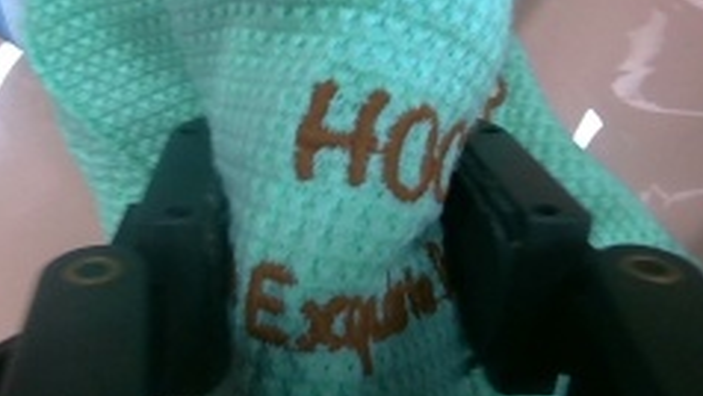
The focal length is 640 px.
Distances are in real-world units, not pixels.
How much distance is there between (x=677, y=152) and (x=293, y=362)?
124 millimetres

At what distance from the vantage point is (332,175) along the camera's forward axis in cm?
7.3

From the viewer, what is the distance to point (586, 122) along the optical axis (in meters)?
0.16

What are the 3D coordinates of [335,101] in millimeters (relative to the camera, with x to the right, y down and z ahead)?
(-2, -11, 72)

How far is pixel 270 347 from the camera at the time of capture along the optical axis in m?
0.08

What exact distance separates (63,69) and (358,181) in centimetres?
6.1

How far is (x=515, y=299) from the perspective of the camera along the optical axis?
0.259 ft

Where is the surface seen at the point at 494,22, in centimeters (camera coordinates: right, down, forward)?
(1.7, -2.1, 7.9)

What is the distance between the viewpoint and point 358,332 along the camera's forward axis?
78 millimetres

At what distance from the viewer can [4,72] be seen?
5.20 inches

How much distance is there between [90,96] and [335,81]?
0.180 ft

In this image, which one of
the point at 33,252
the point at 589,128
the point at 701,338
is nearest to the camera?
the point at 701,338

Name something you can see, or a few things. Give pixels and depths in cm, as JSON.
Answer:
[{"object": "cloth", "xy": [358, 45], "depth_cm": 7.2}]

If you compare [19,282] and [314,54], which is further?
[19,282]

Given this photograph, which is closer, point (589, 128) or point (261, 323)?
point (261, 323)

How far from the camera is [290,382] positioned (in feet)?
0.25

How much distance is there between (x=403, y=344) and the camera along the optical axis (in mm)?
81

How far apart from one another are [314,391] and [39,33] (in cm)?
7.3
